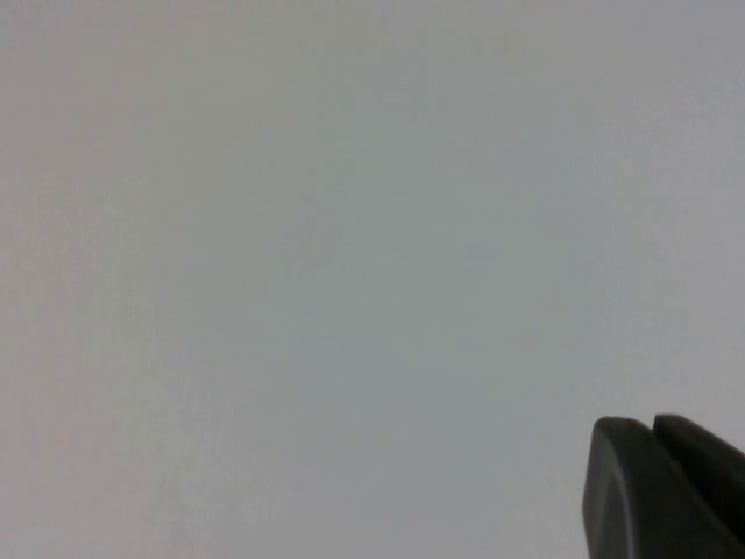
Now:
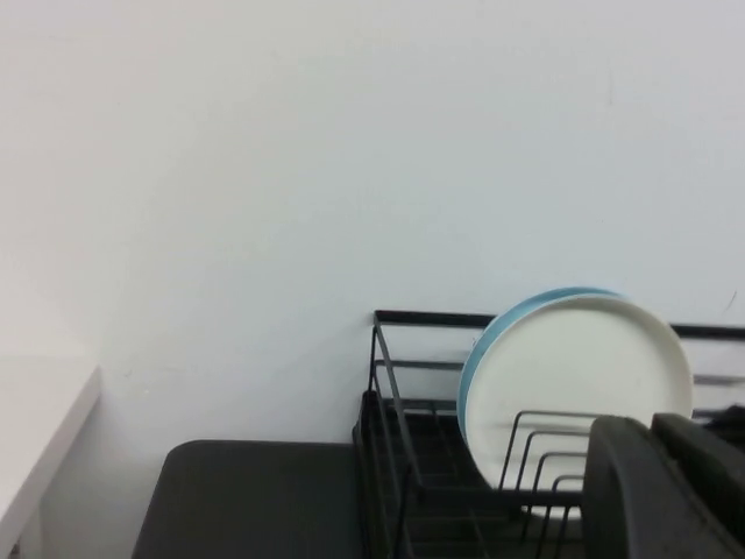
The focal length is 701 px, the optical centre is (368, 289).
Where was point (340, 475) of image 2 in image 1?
out of view
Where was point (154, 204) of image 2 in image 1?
out of view
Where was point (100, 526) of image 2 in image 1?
out of view
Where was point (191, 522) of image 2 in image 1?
out of view
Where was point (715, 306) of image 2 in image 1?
out of view
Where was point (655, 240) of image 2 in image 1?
out of view
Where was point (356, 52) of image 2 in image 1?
out of view
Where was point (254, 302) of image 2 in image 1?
out of view
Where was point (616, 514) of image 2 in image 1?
on the gripper
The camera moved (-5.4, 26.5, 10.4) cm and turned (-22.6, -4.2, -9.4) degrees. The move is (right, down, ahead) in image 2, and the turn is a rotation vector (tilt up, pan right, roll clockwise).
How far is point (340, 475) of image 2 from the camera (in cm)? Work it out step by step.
Match in image 1: out of view, so can't triangulate
Depth ≈ 69.3 cm
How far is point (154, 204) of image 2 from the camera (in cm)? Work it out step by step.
Match in image 1: out of view, so can't triangulate
Depth ≈ 67.4 cm
